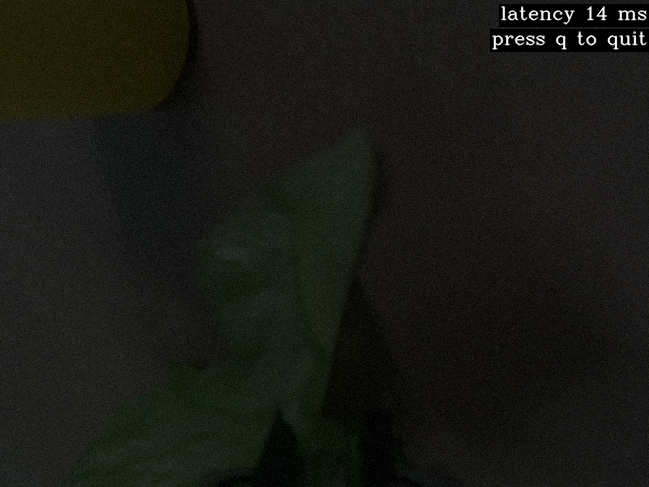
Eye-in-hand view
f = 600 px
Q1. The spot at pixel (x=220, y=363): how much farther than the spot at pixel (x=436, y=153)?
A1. Estimated 4.1 centimetres.

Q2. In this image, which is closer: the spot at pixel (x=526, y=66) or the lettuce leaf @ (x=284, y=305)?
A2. Looks like the spot at pixel (x=526, y=66).

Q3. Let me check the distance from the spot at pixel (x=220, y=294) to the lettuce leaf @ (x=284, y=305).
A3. It comes to 1.9 centimetres.

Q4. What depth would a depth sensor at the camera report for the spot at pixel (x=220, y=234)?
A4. Close to 16.3 centimetres.

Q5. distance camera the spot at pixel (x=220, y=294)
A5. I'd say 16.4 centimetres.

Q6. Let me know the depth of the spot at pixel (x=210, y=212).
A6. The camera is 16.9 centimetres from the spot at pixel (x=210, y=212).

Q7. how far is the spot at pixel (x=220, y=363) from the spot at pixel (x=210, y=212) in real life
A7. About 4.2 centimetres.

